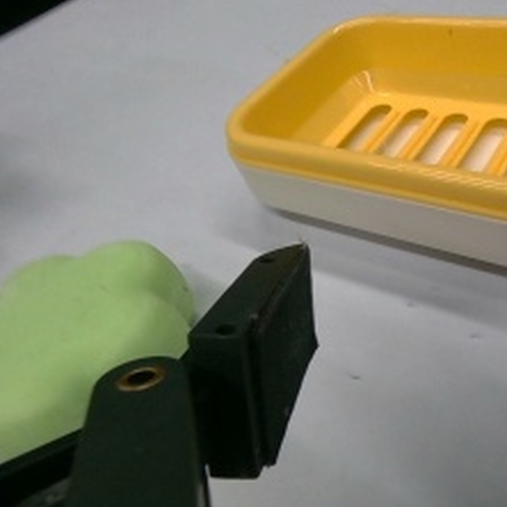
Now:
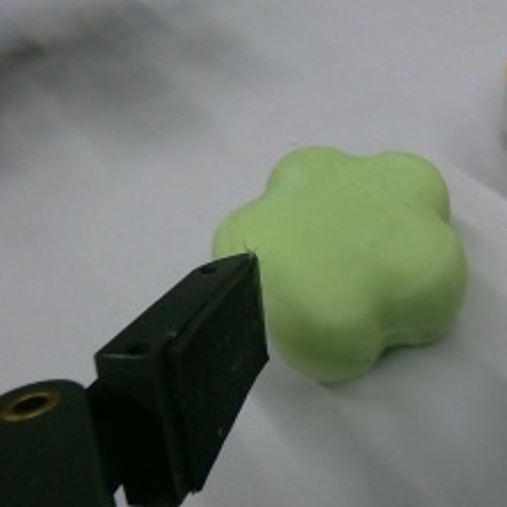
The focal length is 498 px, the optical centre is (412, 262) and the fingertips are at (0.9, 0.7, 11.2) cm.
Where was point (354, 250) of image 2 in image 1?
[44, 343]
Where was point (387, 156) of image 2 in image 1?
[102, 249]
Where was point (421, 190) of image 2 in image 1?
[122, 271]
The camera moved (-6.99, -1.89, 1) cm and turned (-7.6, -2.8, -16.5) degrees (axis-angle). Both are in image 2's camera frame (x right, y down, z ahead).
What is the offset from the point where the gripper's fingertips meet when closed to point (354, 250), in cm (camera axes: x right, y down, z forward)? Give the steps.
Match in image 1: (44, 343)
Lens distortion: small
With the camera's turn undone = (44, 343) rotated by (7.6, 2.8, 16.5) degrees = (81, 175)
Disparity in x = 81 - 354 = -273 px
Pixels from centre = 81 - 412 = -331 px
Depth = (focal length * move right - pixels from centre * move ahead) / disparity = (498 * (-6.99) - (-331) * 1) / (-273) = (-3481.02 - (-331)) / (-273) = -3150.02 / (-273) = 11.5 cm
Right of the camera = (x - centre x) * depth / focal length = (354 - 412) * 11.5 / 498 = -1.3 cm
Down from the camera = (y - centre y) * depth / focal length = (250 - 262) * 11.5 / 498 = -0.3 cm
From the fingertips = (right, down, depth) - fingertips = (-1.3, -0.3, 11.5) - (0.9, 0.7, 11.2) = (-2.2, -1.0, 0.3) cm
Between the fingers? maybe
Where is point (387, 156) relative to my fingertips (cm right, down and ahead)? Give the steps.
Match in image 1: (102, 249)
Lens distortion: small
With the camera's turn undone = (102, 249) rotated by (7.6, 2.8, 16.5) degrees = (153, 100)
Disparity in x = 153 - 387 = -234 px
Pixels from centre = 153 - 412 = -259 px
Depth = (focal length * move right - pixels from centre * move ahead) / disparity = (498 * (-6.99) - (-259) * 1) / (-234) = (-3481.02 - (-259)) / (-234) = -3222.02 / (-234) = 13.8 cm
Right of the camera = (x - centre x) * depth / focal length = (387 - 412) * 13.8 / 498 = -0.7 cm
Down from the camera = (y - centre y) * depth / focal length = (156 - 262) * 13.8 / 498 = -2.9 cm
From the fingertips = (right, down, depth) - fingertips = (-0.7, -2.9, 13.8) - (0.9, 0.7, 11.2) = (-1.6, -3.6, 2.6) cm
Between the fingers? no
